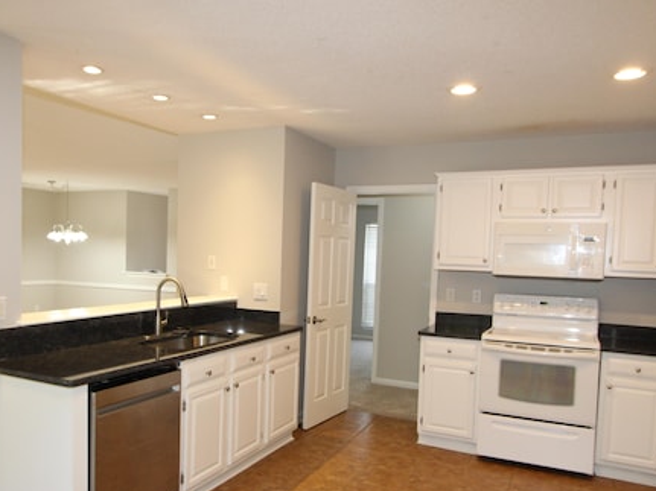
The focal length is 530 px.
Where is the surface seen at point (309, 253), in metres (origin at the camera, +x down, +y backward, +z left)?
(0.07, -4.32, 0.15)

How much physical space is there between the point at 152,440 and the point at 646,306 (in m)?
3.64

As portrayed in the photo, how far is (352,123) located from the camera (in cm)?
413

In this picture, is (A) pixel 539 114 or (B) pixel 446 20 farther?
(A) pixel 539 114

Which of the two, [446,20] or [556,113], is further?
[556,113]

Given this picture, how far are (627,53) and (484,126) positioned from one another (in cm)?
151

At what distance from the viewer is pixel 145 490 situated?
2.56 metres

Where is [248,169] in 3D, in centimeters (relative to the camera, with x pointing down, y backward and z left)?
(-61, -436, 65)

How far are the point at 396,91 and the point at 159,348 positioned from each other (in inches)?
81.9

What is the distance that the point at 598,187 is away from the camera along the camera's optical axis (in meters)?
3.95

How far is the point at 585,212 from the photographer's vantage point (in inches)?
157

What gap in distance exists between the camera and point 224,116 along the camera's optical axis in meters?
3.96

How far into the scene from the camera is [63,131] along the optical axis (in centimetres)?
514

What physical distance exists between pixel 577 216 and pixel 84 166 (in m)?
5.98

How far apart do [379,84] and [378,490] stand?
8.14 feet

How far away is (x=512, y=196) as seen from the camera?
4.18m

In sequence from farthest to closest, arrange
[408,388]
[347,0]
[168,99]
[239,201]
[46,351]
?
1. [408,388]
2. [239,201]
3. [168,99]
4. [46,351]
5. [347,0]

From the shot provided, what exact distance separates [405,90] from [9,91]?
7.03ft

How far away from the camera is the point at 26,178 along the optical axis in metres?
8.37

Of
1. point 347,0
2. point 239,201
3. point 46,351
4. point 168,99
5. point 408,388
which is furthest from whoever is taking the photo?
point 408,388

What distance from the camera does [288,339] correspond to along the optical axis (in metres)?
3.88

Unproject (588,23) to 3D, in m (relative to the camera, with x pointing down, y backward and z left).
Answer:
(-0.93, -2.36, -1.09)

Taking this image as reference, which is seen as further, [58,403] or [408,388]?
[408,388]
